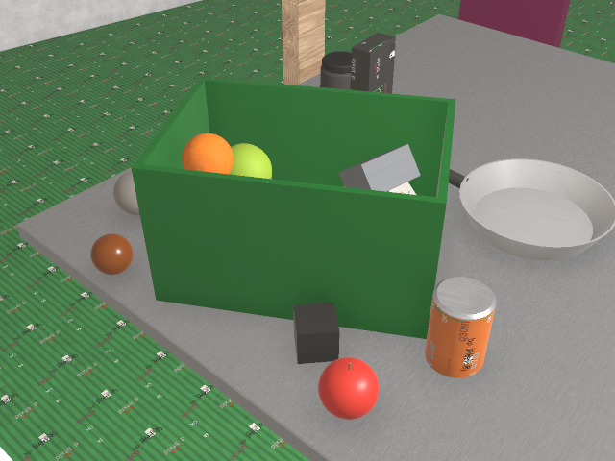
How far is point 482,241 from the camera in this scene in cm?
109.2

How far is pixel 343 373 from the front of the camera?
31.46 inches

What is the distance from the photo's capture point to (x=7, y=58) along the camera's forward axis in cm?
348.8

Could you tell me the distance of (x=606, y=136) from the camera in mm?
1344

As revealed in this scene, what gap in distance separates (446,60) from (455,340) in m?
0.964

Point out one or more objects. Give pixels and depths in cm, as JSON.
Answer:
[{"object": "can", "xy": [459, 327], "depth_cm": 81.8}, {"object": "cube", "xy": [316, 332], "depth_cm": 86.6}]

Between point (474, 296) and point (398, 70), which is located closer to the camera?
point (474, 296)

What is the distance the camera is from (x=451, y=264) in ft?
3.442

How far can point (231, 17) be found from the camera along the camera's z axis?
3899 millimetres

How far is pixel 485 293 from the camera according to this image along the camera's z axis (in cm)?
83.7

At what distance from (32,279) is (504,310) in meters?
1.646

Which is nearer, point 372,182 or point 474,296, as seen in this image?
point 474,296

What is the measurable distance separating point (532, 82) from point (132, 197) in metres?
0.919

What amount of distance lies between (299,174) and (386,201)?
0.329m

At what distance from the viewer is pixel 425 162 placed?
3.467 ft

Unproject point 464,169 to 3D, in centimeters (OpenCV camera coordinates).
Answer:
(28.1, -10.9, 125.6)

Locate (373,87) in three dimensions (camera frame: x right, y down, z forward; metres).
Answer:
(0.119, -0.258, 1.270)
